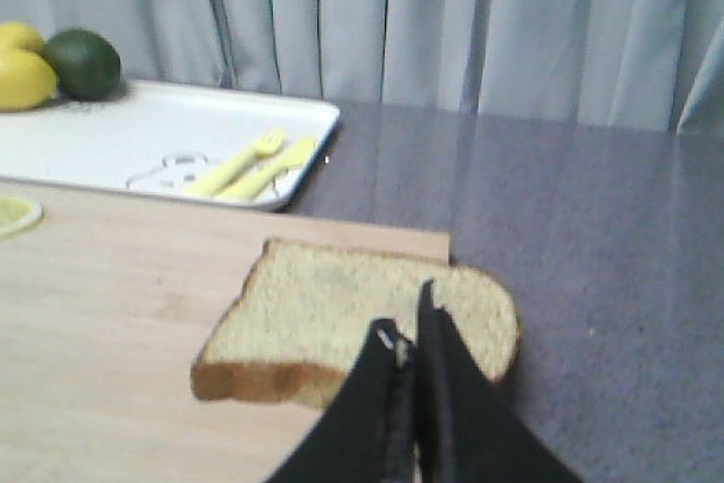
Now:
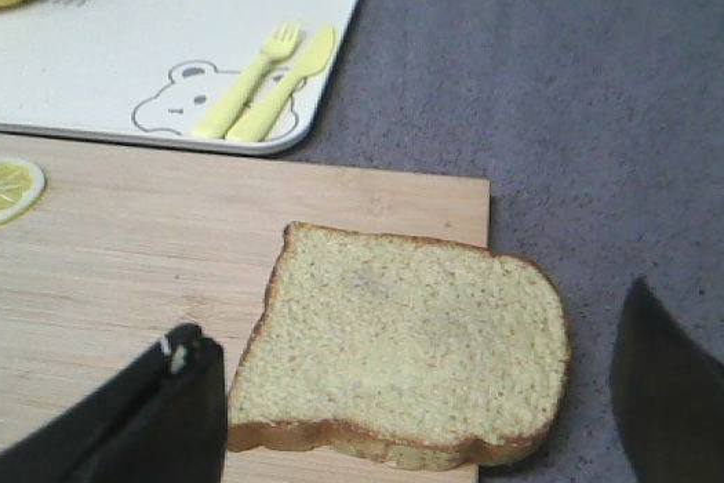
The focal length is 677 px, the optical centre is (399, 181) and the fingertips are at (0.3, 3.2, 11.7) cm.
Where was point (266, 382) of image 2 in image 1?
[242, 337]
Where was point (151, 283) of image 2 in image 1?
[134, 285]
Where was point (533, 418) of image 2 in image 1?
[487, 371]
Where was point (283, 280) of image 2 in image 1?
[261, 273]
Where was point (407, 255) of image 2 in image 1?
[375, 264]
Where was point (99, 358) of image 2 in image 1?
[79, 331]
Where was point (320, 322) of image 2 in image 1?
[294, 301]
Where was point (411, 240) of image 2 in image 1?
[379, 255]
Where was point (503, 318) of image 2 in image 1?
[460, 307]
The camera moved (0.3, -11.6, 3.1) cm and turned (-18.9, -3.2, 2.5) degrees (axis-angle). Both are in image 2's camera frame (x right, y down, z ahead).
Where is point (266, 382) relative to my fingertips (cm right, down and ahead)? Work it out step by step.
Same point in image 1: (242, 337)
Lens distortion: small
With the camera's turn undone = (242, 337) rotated by (18.9, 3.2, -2.5) degrees = (287, 116)
Parallax in y = 116 - 382 = -266 px
Pixels from centre = 116 - 181 = -65 px
Depth = (focal length * move down - pixels from centre * move ahead) / parallax = (677 * (-11.6) - (-65) * 3.1) / (-266) = (-7853.2 - (-201.5)) / (-266) = -7651.7 / (-266) = 28.8 cm
Right of the camera = (x - centre x) * depth / focal length = (266 - 399) * 28.8 / 677 = -5.7 cm
Down from the camera = (y - centre y) * depth / focal length = (382 - 181) * 28.8 / 677 = 8.6 cm
Offset = (right, down, depth) - fingertips = (-5.7, 8.6, 28.8) - (0.3, 3.2, 11.7) = (-6.0, 5.4, 17.1) cm
Would closing now pinch that exact spot? no
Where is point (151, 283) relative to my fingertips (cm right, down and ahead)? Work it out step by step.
Same point in image 1: (134, 285)
Lens distortion: small
With the camera's turn undone = (134, 285) rotated by (18.9, 3.2, -2.5) degrees = (176, 70)
Parallax in y = 70 - 283 = -213 px
Pixels from centre = 70 - 181 = -111 px
Depth = (focal length * move down - pixels from centre * move ahead) / parallax = (677 * (-11.6) - (-111) * 3.1) / (-213) = (-7853.2 - (-344.1)) / (-213) = -7509.1 / (-213) = 35.3 cm
Right of the camera = (x - centre x) * depth / focal length = (151 - 399) * 35.3 / 677 = -12.9 cm
Down from the camera = (y - centre y) * depth / focal length = (283 - 181) * 35.3 / 677 = 5.3 cm
Offset = (right, down, depth) - fingertips = (-12.9, 5.3, 35.3) - (0.3, 3.2, 11.7) = (-13.2, 2.1, 23.6) cm
Would closing now pinch that exact spot? no
